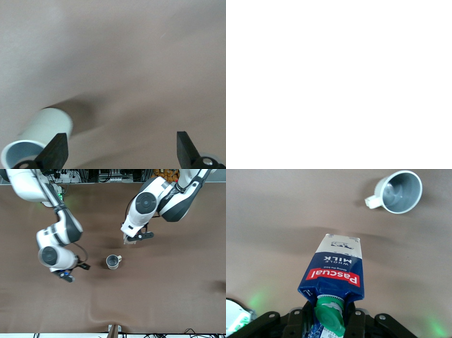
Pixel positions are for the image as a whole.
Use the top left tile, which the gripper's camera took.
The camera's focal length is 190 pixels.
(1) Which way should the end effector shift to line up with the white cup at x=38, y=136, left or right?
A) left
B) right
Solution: A
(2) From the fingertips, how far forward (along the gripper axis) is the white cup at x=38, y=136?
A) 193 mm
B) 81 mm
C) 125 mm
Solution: C
